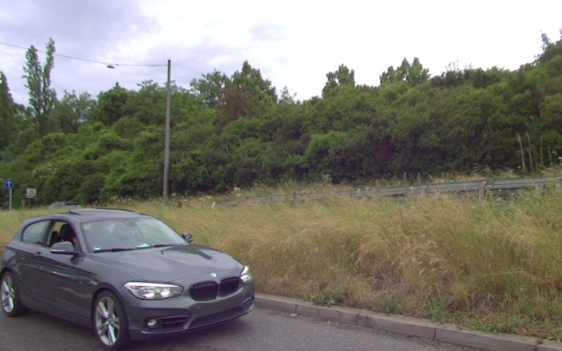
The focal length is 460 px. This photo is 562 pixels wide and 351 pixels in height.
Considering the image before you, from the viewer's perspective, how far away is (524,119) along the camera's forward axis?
2140cm

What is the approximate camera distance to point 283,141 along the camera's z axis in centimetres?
3410

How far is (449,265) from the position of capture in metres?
5.91

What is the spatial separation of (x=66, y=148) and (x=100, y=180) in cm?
1401

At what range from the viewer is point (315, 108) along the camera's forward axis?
3566 centimetres

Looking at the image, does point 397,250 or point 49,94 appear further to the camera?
point 49,94

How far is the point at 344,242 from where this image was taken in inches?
279

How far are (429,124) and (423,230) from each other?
18.2 m

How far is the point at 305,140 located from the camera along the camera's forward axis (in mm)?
31562

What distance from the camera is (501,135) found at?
21492 millimetres

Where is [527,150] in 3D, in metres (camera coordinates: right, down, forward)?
(11.57, -1.12, 20.77)

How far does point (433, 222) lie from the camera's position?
22.5ft

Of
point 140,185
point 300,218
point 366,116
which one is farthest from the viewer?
point 140,185

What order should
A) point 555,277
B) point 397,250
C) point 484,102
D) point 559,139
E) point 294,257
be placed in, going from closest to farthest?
point 555,277
point 397,250
point 294,257
point 559,139
point 484,102

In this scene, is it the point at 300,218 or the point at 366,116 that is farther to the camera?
the point at 366,116

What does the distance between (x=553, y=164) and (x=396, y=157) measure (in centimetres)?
794

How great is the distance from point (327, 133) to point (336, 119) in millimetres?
1161

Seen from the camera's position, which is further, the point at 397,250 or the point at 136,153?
the point at 136,153

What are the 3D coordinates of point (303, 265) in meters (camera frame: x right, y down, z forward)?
(0.37, 1.41, 7.34)

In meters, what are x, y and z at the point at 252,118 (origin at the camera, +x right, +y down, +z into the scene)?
(-2.51, -4.97, 41.87)

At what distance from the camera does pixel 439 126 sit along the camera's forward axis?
24314 mm

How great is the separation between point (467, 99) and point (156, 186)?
25.3m

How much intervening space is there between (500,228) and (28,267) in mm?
6259
